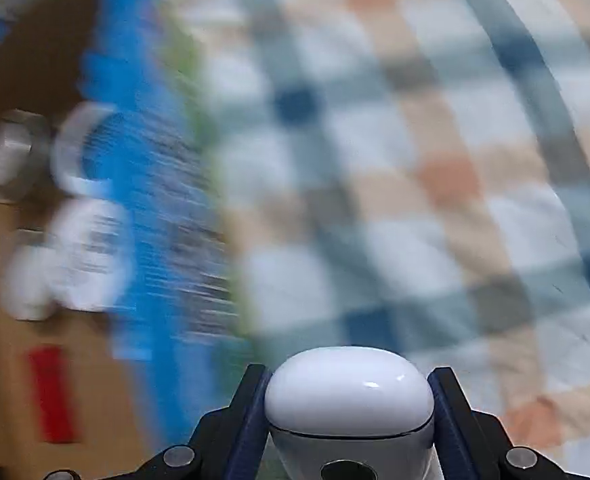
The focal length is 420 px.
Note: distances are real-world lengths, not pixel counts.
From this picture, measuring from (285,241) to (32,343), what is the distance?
231 mm

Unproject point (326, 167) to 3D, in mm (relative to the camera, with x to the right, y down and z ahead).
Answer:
(18, -42, 237)

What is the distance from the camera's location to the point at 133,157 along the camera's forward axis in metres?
0.159

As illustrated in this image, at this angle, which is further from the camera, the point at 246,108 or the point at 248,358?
the point at 246,108

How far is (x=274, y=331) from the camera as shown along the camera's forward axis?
0.229 metres

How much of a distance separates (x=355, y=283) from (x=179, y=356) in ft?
0.341

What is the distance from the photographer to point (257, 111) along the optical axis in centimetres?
25.8

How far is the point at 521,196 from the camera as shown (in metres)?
0.202

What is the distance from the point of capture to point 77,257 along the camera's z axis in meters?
0.235

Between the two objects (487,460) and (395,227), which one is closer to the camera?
(487,460)

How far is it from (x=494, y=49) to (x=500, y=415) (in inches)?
8.53

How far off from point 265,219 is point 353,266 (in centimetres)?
5.8

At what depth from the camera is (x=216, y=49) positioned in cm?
28.0

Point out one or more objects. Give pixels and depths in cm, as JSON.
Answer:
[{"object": "red case", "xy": [51, 396], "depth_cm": 26.3}, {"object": "glossy white pebble-shaped case", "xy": [349, 399], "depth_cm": 9.1}]

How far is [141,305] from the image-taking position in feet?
0.461

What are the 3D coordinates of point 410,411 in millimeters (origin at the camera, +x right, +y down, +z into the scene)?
(27, 40, 90)

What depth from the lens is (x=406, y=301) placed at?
21.1 cm

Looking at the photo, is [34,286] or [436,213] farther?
[34,286]
